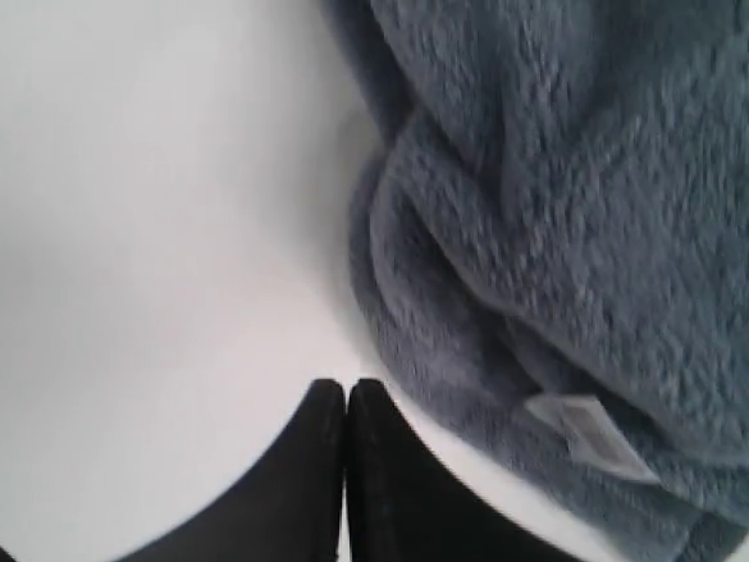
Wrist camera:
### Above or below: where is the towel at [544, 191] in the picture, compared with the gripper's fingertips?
Above.

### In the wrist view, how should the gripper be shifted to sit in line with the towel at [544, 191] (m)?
Right by 0.042 meters, up by 0.045 meters.

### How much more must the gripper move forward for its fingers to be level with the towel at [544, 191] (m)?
0.031 meters.

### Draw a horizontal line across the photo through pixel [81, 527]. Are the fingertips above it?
Yes.

